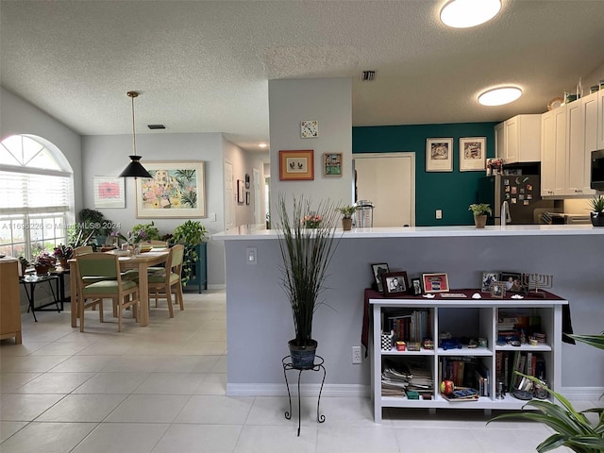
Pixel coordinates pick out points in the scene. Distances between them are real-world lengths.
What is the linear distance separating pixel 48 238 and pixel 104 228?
759mm

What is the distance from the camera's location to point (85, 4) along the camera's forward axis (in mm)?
3090

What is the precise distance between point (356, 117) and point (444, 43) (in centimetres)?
191

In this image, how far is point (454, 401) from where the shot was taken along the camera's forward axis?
2.49 m

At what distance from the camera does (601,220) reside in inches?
102

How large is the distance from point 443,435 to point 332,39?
2.99 m

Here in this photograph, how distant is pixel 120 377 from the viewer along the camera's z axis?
3.26 meters

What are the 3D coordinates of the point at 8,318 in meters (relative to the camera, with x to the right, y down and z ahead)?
(-2.84, 0.89, 4.04)

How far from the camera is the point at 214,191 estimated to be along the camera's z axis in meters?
6.50

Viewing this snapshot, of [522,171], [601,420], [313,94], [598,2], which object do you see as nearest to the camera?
[601,420]

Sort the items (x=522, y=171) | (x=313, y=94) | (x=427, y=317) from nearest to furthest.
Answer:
(x=427, y=317) → (x=313, y=94) → (x=522, y=171)

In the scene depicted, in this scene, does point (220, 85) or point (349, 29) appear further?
point (220, 85)

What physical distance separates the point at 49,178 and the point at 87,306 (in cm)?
225

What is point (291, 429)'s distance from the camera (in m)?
2.48

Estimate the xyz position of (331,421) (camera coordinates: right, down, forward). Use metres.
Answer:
(0.18, 1.20, 2.57)

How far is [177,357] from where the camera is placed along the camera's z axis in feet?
12.1

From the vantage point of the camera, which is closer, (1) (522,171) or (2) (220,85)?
(2) (220,85)

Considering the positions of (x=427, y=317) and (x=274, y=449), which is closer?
(x=274, y=449)

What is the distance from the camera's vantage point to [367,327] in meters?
2.63

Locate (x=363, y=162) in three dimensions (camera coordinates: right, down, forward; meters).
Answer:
(0.87, -0.89, 5.85)

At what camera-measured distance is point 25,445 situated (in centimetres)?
235

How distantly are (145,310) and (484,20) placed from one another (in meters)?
4.25

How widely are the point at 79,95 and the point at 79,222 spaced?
87.6 inches
